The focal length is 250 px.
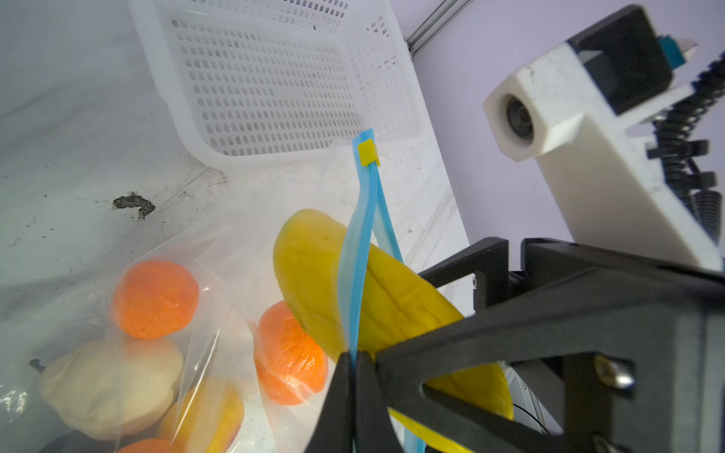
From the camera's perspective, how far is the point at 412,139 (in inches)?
15.13

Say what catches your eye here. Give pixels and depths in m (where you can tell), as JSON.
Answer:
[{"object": "smooth elongated yellow fruit", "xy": [313, 275]}, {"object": "small square yellow slider", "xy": [368, 152]}, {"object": "thin light-blue zipper strip", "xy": [359, 242]}, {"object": "lobed cream bulb", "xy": [110, 384], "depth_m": 0.199}, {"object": "large clear crinkly zip-top bag", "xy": [235, 235]}]

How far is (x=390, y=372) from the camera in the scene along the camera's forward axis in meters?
0.09

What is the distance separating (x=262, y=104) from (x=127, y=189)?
18.6cm

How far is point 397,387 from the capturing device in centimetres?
8.6

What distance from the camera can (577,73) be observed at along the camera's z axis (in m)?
0.09

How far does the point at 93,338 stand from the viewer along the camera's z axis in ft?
0.73

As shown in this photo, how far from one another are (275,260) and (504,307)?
0.346ft

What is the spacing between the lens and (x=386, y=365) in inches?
3.40

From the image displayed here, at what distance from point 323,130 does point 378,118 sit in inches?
4.22

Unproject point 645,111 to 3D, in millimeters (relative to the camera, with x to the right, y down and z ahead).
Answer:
(94, -34, 83)

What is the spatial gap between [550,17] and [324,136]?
0.48 meters

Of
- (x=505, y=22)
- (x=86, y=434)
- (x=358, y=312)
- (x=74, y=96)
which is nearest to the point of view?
(x=358, y=312)

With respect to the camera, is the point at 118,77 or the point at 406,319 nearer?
the point at 406,319

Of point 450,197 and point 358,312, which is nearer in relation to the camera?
point 358,312

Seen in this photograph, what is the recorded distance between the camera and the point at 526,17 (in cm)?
50.0

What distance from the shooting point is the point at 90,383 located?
0.643ft

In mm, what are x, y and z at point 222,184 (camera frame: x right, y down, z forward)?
(-162, -44, 310)
